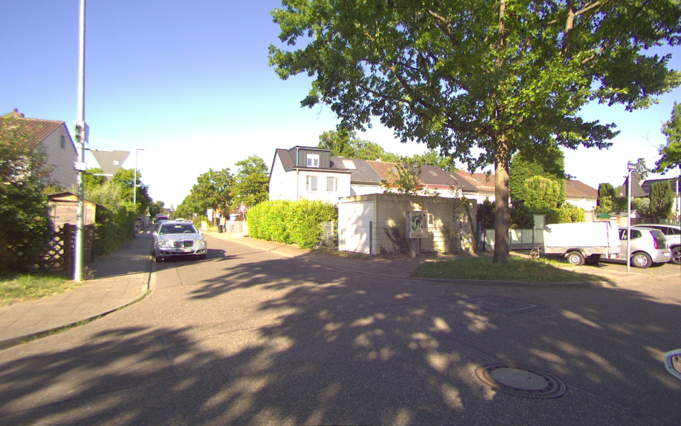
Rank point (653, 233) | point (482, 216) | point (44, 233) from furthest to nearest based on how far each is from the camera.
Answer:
1. point (482, 216)
2. point (653, 233)
3. point (44, 233)

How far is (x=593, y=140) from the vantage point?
12666 millimetres

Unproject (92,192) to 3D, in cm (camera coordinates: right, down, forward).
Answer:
(-1082, -97, 1509)

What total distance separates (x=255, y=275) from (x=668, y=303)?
28.5 ft

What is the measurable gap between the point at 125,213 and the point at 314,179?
1705 cm

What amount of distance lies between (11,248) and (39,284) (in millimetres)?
1513

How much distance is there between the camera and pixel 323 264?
11.4m

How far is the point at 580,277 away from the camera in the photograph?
9.11 meters

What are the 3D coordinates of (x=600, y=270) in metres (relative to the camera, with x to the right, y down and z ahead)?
(7.51, 1.54, 10.20)

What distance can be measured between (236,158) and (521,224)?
160 feet

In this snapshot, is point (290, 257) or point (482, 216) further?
point (482, 216)

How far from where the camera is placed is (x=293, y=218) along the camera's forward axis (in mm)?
19325

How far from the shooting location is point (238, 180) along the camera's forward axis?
57402mm

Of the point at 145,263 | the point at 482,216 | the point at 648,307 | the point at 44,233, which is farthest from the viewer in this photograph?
the point at 482,216

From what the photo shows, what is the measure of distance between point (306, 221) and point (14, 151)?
38.4ft

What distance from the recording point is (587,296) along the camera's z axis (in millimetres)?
7168

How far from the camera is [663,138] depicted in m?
21.1

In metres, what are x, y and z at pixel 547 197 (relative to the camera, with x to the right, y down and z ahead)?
(15.45, -1.32, 26.35)

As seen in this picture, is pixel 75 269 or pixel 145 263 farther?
pixel 145 263

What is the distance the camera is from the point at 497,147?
1106cm

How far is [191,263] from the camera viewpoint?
1142cm

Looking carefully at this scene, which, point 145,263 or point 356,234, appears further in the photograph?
point 356,234

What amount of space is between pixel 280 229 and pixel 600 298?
1696cm
